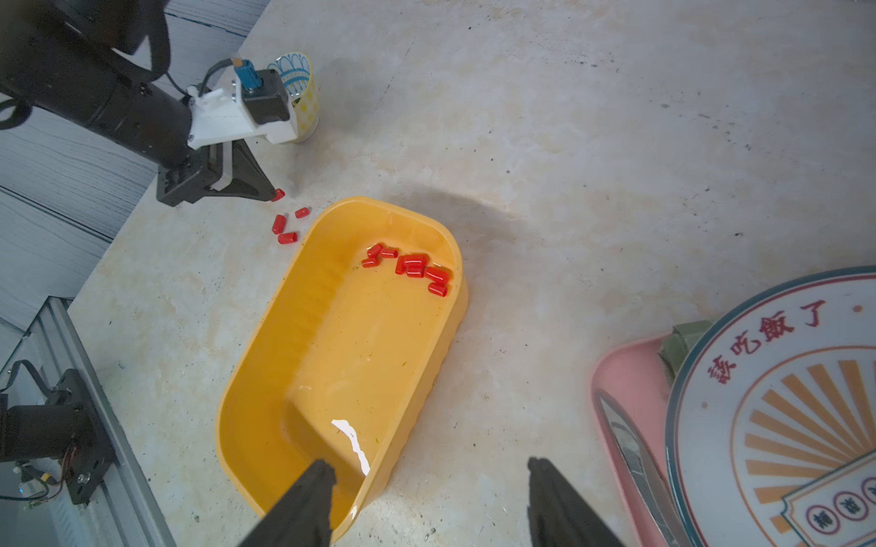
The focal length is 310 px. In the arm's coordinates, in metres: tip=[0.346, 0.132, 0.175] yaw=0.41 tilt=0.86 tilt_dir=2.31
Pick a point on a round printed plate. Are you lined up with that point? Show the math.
Round printed plate: at (771, 418)
Where the gripper would land, going straight down: (508, 429)
Error right in the image: about 0.153 m
Error up in the image: about 0.011 m
Image right, in the arm's axes = (cos(yaw), sin(yaw)) = (cos(0.41), sin(0.41)) = (0.917, 0.399)
Image up, in the arm's axes = (-sin(yaw), cos(yaw)) = (-0.399, 0.917)
Move = error right * image right + error up * image up = 0.153 * (0.917, 0.399) + 0.011 * (-0.399, 0.917) = (0.136, 0.071) m
Goal = tip + move = (0.346, 0.132) + (0.136, 0.071) = (0.482, 0.203) m
Distance to move = sqrt(0.136^2 + 0.071^2) = 0.153 m
Lined up (within 0.02 m)? 0.153 >= 0.02, so no
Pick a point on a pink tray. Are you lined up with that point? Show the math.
Pink tray: at (628, 373)
Where the gripper would land, going straight down: (508, 429)
Error right in the image: about 0.088 m
Error up in the image: about 0.037 m
Image right, in the arm's axes = (cos(yaw), sin(yaw)) = (cos(0.41), sin(0.41)) = (0.917, 0.399)
Image up, in the arm's axes = (-sin(yaw), cos(yaw)) = (-0.399, 0.917)
Move = error right * image right + error up * image up = 0.088 * (0.917, 0.399) + 0.037 * (-0.399, 0.917) = (0.066, 0.069) m
Goal = tip + move = (0.346, 0.132) + (0.066, 0.069) = (0.412, 0.201) m
Distance to move = sqrt(0.066^2 + 0.069^2) = 0.095 m
Lined up (within 0.02 m)? 0.095 >= 0.02, so no
